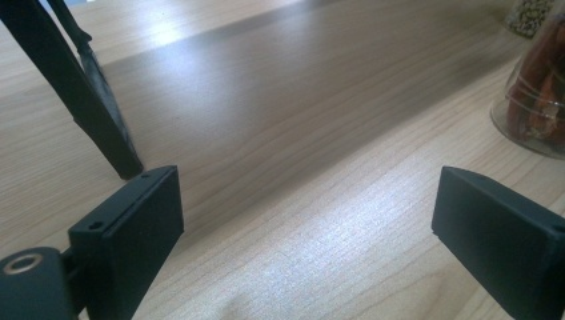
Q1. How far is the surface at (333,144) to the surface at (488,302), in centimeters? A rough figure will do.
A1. roughly 11 cm

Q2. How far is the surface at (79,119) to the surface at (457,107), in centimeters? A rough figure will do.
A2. roughly 23 cm

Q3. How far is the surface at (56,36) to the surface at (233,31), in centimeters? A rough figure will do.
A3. roughly 21 cm

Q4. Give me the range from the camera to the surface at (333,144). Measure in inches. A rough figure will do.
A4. roughly 7 in

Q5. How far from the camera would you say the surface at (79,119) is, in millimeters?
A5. roughly 138 mm

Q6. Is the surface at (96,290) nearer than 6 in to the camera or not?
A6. yes

